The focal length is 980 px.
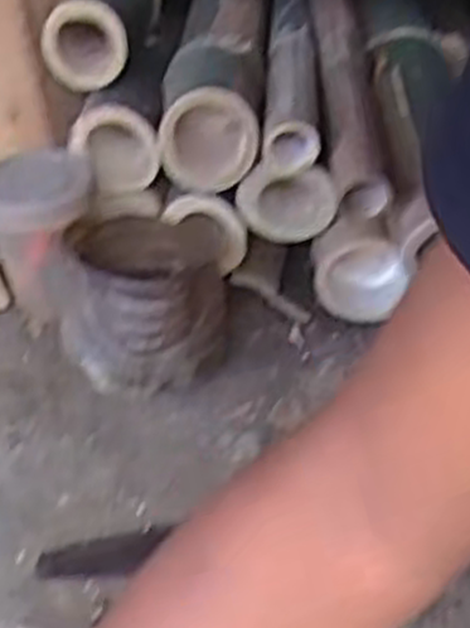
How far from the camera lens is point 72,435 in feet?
2.76

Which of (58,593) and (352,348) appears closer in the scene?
(58,593)

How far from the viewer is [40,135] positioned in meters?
1.03

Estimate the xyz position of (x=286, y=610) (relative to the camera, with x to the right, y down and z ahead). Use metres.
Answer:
(0.018, 0.103, 0.336)

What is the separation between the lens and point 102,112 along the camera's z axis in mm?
915

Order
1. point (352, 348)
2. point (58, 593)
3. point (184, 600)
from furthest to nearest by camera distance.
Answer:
point (352, 348) > point (58, 593) > point (184, 600)

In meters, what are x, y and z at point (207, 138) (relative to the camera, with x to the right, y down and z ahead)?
(-0.025, -0.157, 0.888)

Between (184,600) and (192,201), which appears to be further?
(192,201)

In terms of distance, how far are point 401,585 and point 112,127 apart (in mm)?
670

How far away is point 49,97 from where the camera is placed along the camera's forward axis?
3.311 ft

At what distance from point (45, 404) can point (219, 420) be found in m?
0.16

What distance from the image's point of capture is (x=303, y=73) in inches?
36.05

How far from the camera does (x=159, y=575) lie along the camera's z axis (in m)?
0.34

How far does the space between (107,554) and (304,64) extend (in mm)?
486

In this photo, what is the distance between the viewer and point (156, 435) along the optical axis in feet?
2.75

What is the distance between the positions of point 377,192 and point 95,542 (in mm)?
355

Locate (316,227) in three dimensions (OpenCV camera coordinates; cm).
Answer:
(7.8, -8.2, 93.8)

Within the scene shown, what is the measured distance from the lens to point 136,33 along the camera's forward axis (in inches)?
39.90

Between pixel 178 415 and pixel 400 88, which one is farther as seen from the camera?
pixel 400 88

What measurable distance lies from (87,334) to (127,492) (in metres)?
0.15

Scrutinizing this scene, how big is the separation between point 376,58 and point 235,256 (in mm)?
237

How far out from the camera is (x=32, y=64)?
984 mm

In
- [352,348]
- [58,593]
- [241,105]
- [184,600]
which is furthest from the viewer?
[352,348]
